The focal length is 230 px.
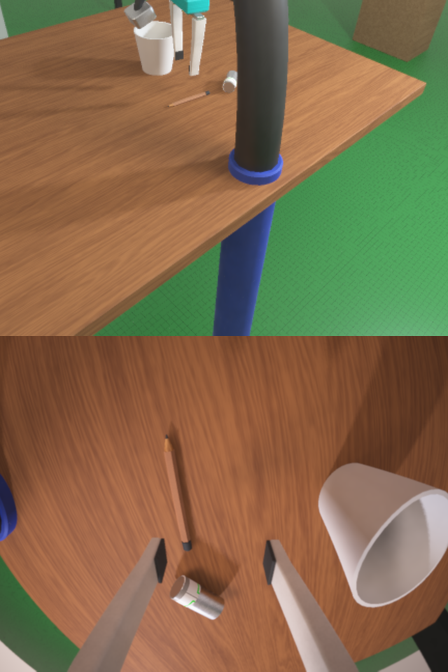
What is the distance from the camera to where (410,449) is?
0.167m

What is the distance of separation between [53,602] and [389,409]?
45.1 centimetres

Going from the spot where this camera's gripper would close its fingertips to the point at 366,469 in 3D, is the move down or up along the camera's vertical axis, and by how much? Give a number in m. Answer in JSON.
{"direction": "up", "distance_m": 0.052}

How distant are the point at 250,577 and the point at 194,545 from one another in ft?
0.221

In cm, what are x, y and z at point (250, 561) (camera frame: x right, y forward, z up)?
(2.6, 21.4, -5.5)

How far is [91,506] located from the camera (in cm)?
18.1

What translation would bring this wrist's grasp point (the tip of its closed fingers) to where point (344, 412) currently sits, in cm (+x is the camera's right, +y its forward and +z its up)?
(9.9, 2.3, 9.9)

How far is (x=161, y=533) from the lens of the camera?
196 mm

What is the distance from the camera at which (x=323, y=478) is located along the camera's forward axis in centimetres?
17.9

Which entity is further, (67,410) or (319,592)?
(319,592)

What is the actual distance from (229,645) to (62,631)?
276 mm

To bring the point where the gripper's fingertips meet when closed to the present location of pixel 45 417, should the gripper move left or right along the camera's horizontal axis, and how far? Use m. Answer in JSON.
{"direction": "left", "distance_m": 0.143}

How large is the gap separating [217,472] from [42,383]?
0.167 meters

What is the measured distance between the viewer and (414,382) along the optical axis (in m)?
0.139

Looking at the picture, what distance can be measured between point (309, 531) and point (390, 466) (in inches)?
3.97

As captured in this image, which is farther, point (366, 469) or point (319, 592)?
point (319, 592)

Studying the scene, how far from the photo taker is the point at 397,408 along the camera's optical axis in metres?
0.151

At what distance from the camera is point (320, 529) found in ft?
0.660

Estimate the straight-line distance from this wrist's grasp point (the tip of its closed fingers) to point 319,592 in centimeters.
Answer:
17.7

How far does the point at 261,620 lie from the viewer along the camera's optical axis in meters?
0.258

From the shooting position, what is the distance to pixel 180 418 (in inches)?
6.07

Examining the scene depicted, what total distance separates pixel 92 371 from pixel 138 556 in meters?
0.166

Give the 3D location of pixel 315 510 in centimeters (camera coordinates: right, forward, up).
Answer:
(8.0, 19.2, -0.6)

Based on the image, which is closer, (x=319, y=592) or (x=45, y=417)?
(x=45, y=417)

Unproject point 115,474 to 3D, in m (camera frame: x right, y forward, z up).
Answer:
(-0.087, 0.170, 0.023)
